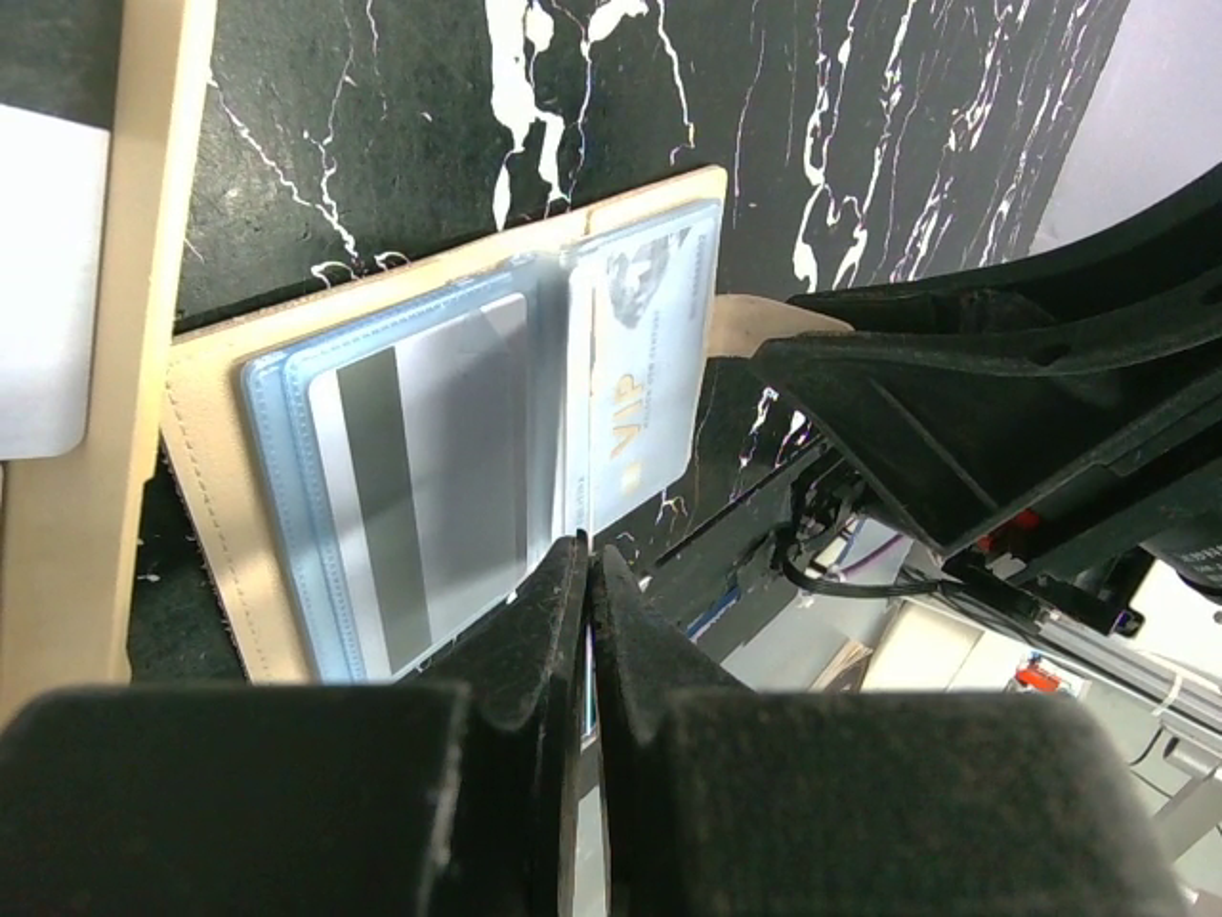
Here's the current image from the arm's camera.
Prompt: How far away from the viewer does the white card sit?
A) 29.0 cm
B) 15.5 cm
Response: B) 15.5 cm

